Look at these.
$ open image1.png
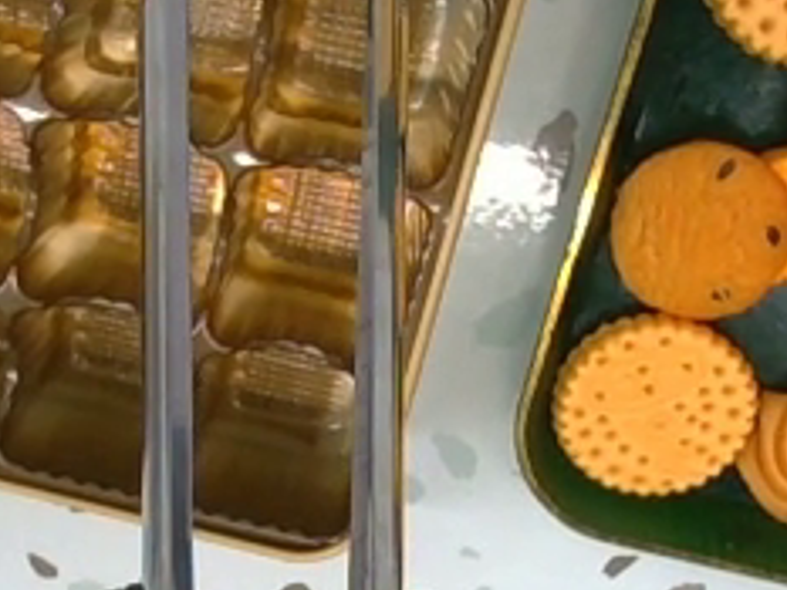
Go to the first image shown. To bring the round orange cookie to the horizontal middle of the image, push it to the left.
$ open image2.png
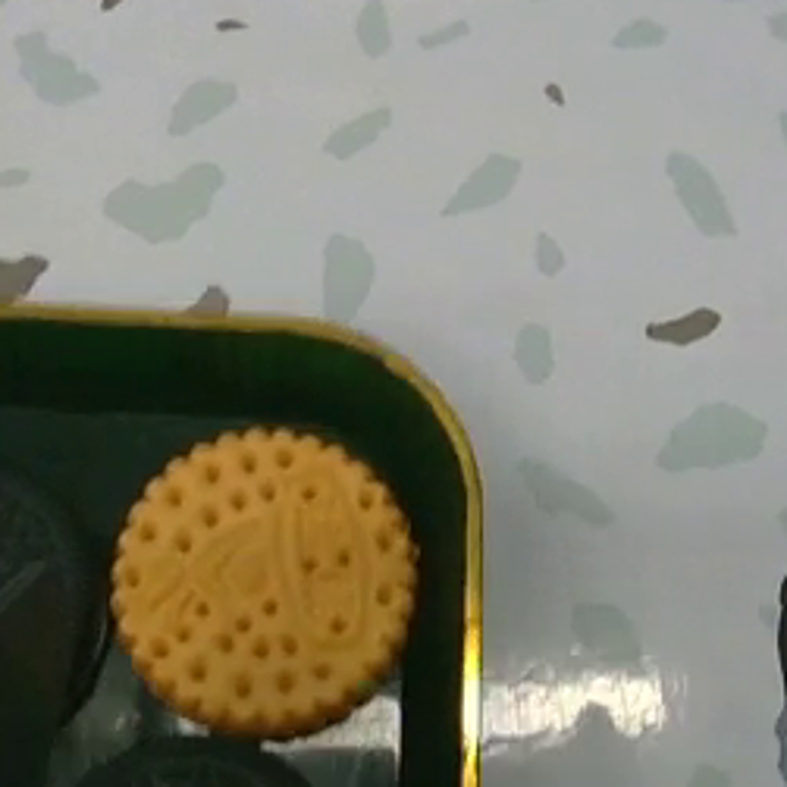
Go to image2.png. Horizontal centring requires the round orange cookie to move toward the right.
